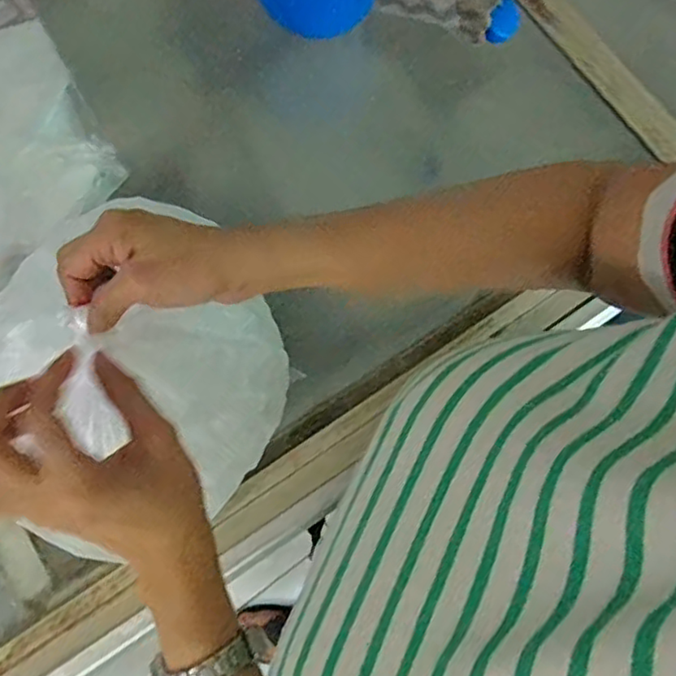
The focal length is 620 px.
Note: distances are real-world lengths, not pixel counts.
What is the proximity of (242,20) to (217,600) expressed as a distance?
2.306ft

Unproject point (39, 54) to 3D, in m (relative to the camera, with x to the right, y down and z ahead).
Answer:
(-0.285, -0.271, 0.551)

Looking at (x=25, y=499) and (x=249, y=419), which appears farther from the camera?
(x=249, y=419)

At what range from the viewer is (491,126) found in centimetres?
77.7

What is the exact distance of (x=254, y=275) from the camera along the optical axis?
1.106 feet

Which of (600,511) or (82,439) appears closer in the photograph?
(600,511)

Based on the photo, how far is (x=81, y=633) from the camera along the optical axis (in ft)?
1.58

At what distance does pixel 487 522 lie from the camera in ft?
0.75

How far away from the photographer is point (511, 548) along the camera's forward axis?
215 mm

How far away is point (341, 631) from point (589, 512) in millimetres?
118

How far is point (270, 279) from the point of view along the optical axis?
342 millimetres

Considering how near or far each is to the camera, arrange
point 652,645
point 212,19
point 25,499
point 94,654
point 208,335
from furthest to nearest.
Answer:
point 212,19 > point 94,654 > point 208,335 > point 25,499 > point 652,645

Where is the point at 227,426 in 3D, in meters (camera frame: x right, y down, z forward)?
(-0.075, 0.058, 0.417)

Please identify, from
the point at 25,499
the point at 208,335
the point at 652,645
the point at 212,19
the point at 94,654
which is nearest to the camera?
the point at 652,645

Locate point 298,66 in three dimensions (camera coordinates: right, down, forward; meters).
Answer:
(-0.055, -0.369, 0.805)

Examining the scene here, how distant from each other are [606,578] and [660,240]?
0.17 meters

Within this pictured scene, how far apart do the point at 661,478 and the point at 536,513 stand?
4.2 centimetres

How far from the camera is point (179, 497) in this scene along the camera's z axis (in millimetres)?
323

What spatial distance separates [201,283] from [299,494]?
9.57 inches

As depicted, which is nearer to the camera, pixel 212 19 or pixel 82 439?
pixel 82 439

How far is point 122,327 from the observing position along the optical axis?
360 mm

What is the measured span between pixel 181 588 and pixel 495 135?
66.5 cm

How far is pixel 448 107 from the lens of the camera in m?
0.79
